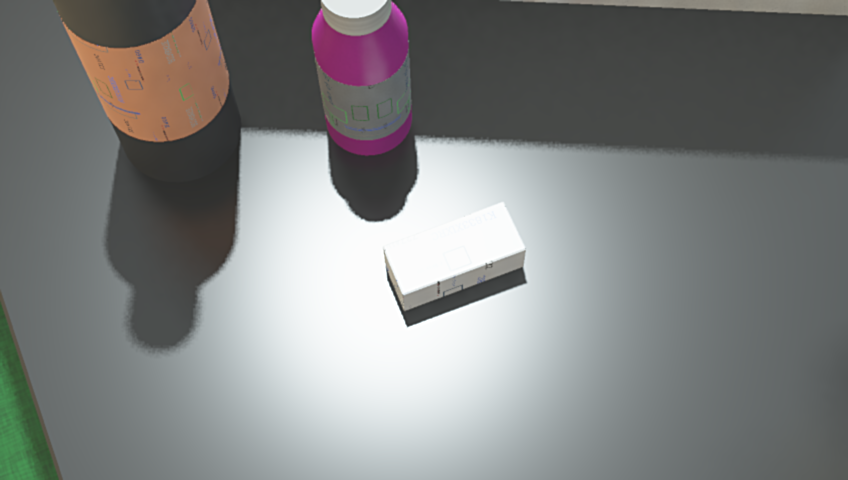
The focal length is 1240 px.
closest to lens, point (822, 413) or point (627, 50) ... Point (822, 413)
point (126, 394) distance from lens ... 0.559 m
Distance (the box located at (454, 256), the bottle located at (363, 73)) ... 0.092 m
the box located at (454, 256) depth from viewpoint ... 0.563 m
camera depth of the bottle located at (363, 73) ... 0.544 m
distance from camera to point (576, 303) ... 0.574 m
